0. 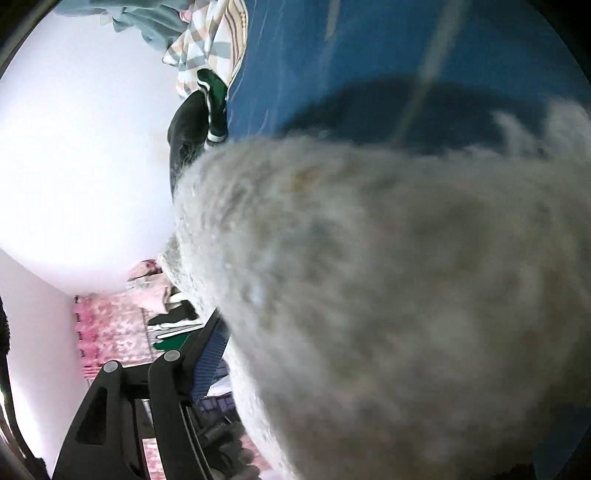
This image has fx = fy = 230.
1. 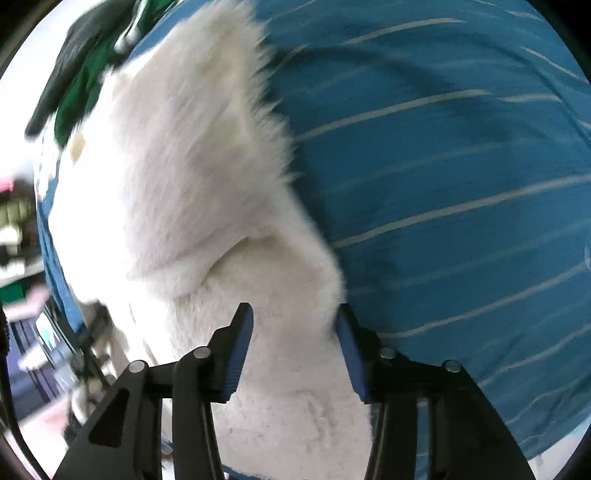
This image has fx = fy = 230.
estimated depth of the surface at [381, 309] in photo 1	0.4 feet
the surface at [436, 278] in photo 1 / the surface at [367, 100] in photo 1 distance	0.3 feet
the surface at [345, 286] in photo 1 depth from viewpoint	0.4 feet
